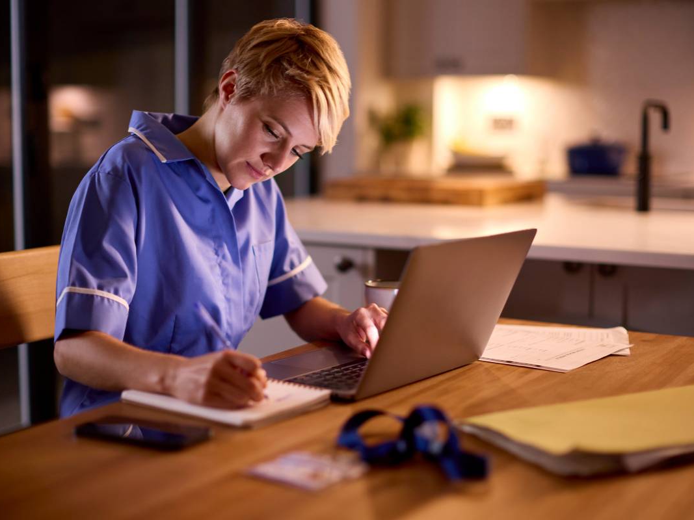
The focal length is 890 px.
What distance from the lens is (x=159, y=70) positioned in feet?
11.8

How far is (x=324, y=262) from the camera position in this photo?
2505 millimetres

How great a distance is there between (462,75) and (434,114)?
43cm

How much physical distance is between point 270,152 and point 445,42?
11.3 ft

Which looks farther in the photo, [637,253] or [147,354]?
[637,253]

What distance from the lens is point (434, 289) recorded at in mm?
1049

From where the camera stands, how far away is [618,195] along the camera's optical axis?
13.4 ft

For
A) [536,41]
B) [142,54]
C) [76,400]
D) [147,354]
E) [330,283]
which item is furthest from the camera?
[536,41]

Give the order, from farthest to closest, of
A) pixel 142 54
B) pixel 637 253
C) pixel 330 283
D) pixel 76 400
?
1. pixel 142 54
2. pixel 330 283
3. pixel 637 253
4. pixel 76 400

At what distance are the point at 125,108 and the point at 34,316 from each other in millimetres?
2006

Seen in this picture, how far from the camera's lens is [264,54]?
1.34 metres

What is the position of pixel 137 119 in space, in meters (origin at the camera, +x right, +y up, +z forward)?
(-0.34, 0.23, 1.47)

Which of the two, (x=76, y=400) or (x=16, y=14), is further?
(x=16, y=14)

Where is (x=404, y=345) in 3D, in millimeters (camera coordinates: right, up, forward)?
(71, -105, 1094)

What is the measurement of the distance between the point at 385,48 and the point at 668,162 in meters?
1.61

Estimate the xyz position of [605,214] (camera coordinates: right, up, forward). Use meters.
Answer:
(0.82, 0.15, 2.83)

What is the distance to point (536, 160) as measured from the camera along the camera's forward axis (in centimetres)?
493

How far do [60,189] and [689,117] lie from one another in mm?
3154

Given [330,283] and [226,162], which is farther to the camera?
[330,283]

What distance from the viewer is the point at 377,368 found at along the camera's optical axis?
1.08 m

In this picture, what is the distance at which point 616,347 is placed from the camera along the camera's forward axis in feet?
4.53

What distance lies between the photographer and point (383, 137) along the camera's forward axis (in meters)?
4.79

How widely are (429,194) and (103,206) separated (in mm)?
1956
